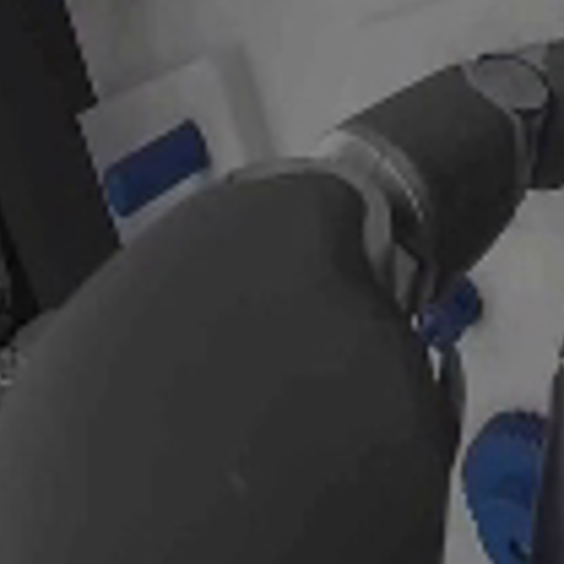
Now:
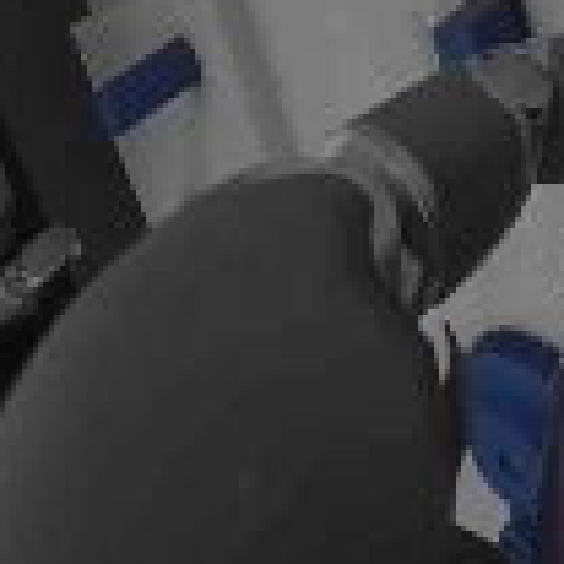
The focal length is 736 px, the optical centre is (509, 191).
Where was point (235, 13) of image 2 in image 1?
[244, 97]
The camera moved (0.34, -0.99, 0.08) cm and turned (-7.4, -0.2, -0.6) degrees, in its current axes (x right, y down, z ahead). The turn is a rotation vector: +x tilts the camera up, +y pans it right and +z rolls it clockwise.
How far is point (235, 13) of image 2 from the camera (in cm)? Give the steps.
Match in image 1: (244, 97)
Lens distortion: too large to triangulate
Depth: about 24.2 cm
